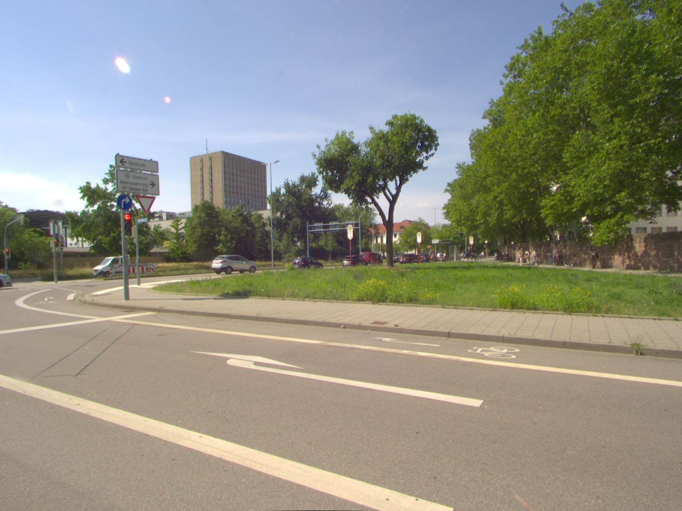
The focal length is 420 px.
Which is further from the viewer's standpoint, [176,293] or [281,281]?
[281,281]

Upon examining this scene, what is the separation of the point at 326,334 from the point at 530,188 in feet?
101

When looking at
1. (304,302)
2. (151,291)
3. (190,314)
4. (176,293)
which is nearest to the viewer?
(190,314)

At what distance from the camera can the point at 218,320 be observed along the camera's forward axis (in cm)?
1093

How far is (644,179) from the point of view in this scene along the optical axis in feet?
88.6

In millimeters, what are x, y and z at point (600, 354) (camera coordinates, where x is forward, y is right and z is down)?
(7157, 4267, 1577)

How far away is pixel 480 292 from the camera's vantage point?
1379 cm

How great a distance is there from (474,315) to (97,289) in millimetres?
18549

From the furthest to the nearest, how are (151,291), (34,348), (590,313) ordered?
1. (151,291)
2. (590,313)
3. (34,348)

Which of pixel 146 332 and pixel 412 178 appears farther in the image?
pixel 412 178

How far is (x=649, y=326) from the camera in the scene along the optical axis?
872cm

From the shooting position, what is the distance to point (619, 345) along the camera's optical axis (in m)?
7.27

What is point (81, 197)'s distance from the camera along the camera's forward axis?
53513mm

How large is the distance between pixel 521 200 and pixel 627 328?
3773 cm

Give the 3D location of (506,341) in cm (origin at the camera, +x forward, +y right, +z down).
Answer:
(798, 307, 154)

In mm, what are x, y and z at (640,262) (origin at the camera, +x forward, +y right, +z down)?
(29331, 19992, 509)

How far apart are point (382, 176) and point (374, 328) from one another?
20.5 metres

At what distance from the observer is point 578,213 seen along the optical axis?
3297 centimetres

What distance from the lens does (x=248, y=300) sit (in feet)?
46.7

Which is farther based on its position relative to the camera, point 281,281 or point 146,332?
point 281,281

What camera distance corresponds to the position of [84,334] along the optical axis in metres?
8.64

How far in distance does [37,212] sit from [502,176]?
74.9 meters

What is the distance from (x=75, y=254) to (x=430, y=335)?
6770 centimetres
